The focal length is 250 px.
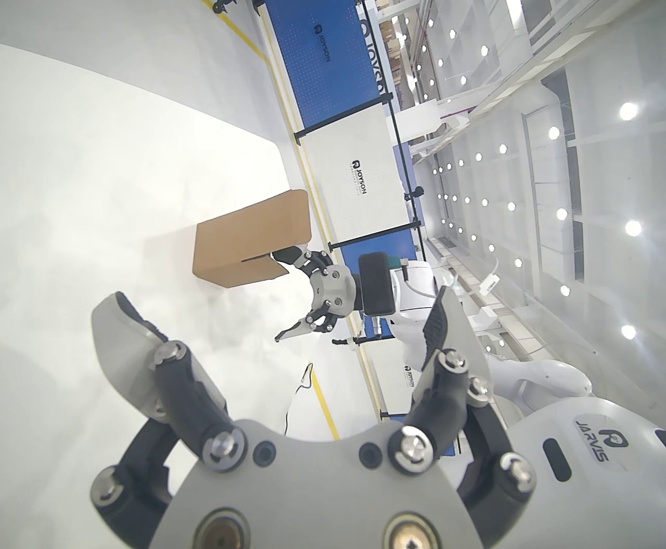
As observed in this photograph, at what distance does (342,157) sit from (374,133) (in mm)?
416

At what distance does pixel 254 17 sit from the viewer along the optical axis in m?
2.447

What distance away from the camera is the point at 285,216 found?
30.7 centimetres

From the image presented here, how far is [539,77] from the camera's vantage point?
3639 mm

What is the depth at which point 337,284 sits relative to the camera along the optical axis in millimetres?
344

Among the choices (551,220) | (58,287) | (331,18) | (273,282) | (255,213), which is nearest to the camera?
(58,287)

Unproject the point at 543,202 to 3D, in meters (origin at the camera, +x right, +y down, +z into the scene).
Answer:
(4.250, -1.444, 4.451)

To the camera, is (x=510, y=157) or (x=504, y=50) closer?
(x=504, y=50)

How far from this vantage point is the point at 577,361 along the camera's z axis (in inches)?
173.85

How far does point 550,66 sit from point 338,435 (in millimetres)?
5843

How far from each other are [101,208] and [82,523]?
0.276 meters

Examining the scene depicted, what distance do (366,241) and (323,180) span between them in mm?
907

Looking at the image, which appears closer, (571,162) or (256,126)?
(256,126)

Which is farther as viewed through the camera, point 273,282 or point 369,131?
point 369,131

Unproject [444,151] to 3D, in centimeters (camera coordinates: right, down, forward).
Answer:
(319.1, -323.8, 616.9)

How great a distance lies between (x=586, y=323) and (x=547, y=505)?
610.8cm

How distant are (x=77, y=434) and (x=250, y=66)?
287.7 cm

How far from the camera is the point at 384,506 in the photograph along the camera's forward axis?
48mm

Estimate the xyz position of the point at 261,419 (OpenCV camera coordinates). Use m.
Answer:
(-0.099, 0.244, 0.427)

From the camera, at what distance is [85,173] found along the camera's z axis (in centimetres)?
22.7

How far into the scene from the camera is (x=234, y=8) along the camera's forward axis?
6.680 ft

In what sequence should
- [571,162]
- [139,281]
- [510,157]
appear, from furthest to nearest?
[510,157]
[571,162]
[139,281]

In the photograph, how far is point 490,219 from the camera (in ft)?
19.630
